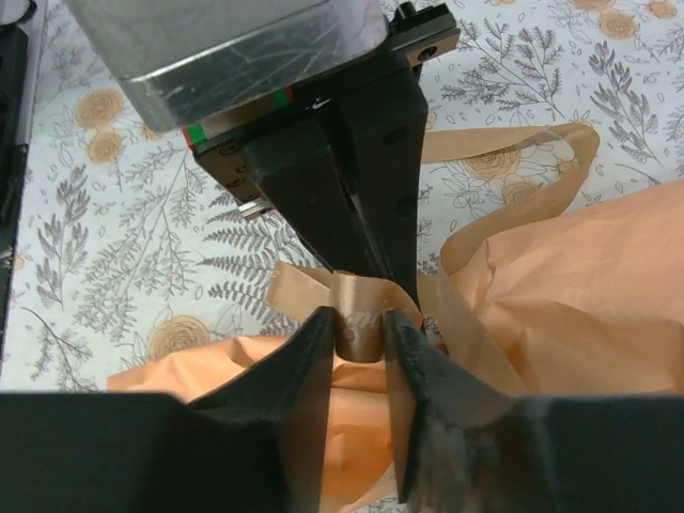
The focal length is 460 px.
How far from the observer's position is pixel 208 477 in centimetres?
4.6

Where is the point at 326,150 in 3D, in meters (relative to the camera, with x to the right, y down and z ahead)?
(-0.004, -0.027, 0.119)

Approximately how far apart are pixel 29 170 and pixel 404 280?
12.85 inches

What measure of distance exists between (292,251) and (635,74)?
0.280m

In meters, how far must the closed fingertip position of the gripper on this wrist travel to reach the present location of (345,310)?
0.007

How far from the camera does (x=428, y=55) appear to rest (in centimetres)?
13.1

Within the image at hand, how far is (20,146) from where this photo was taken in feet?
1.201

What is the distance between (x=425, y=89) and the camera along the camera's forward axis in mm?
343

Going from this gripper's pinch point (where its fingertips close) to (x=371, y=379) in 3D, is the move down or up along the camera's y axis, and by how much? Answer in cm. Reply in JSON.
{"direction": "down", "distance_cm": 4.0}

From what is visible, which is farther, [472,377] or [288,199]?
[288,199]

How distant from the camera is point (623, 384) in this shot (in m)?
0.177

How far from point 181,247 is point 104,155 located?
107 millimetres

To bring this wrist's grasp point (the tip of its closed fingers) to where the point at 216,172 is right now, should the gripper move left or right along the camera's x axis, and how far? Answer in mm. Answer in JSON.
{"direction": "left", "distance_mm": 41}

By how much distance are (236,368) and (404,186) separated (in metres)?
0.124

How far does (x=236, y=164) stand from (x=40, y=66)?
37.8 cm

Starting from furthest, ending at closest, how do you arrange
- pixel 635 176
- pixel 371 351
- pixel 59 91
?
pixel 59 91, pixel 635 176, pixel 371 351

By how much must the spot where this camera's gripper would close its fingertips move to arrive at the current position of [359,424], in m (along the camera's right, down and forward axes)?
(0.003, 0.057, 0.060)

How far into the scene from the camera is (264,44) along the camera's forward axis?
0.070m

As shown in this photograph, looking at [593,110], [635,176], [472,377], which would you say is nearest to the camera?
[472,377]

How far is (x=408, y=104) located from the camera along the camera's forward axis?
118mm

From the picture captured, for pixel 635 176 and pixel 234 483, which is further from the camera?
pixel 635 176

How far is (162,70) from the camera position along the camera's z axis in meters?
0.068

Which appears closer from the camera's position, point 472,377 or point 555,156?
point 472,377

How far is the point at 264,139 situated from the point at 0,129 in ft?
1.141

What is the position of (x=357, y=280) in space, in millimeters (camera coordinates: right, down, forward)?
(5, 8, 145)

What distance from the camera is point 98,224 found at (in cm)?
32.8

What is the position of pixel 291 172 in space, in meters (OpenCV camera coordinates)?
(-0.013, -0.022, 0.121)
